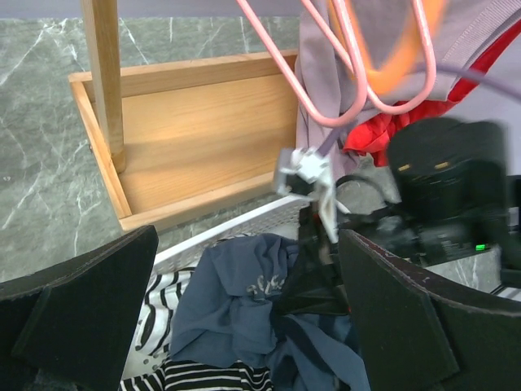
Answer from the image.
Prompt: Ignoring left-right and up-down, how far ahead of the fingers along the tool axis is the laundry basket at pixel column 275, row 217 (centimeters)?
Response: 17.6 centimeters

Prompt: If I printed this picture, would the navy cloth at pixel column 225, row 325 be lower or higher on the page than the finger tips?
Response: lower

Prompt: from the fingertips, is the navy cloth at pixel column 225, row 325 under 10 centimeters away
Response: no

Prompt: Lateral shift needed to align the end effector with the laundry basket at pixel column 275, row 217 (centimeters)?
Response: right: 2.6 centimeters

